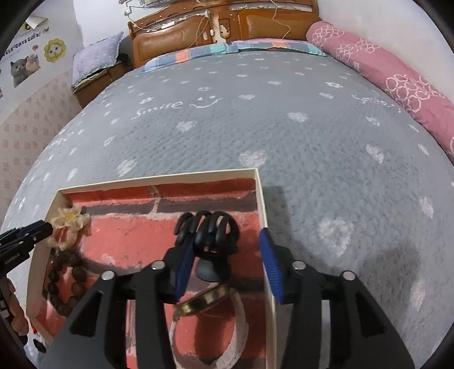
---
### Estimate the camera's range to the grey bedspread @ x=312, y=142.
The depth is 22.8 centimeters.

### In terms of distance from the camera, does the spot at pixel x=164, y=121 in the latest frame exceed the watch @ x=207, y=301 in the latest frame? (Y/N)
Y

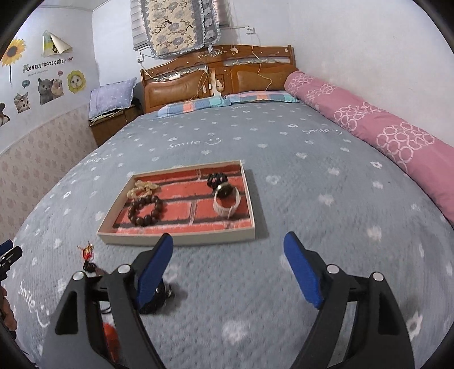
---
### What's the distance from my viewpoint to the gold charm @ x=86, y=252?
That's 28.4 centimeters.

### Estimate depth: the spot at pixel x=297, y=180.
Maybe 41.3 centimeters.

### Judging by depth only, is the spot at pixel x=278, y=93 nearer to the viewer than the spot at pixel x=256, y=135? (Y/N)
N

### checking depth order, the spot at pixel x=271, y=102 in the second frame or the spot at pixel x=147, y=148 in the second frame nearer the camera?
It's the spot at pixel x=147, y=148 in the second frame.

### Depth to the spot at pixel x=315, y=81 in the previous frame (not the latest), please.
I'd estimate 41.8 centimeters.

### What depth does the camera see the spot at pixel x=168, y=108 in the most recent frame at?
The depth is 142.6 centimeters.

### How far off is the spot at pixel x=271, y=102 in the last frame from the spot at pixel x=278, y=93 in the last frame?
Straight line: 20.2 centimeters.

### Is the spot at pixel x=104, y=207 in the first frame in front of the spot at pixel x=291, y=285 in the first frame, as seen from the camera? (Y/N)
N

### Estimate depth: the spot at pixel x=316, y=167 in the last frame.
Maybe 45.0 centimeters.

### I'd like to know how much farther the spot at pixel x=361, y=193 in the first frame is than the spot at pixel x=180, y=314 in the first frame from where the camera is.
Roughly 7.6 centimeters farther from the camera.

